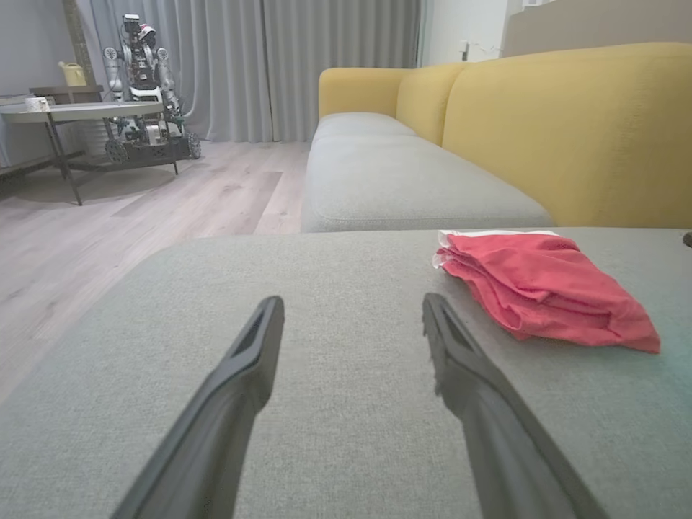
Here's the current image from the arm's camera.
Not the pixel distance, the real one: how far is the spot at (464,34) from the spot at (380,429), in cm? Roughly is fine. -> 265 cm.
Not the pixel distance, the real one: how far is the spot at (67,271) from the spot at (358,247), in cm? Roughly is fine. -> 124 cm.
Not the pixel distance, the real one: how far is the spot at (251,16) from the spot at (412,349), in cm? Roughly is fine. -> 400 cm.
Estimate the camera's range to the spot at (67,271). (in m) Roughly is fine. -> 1.22 m.
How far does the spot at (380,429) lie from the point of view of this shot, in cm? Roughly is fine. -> 24 cm.
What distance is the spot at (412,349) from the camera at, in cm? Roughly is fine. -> 30 cm.
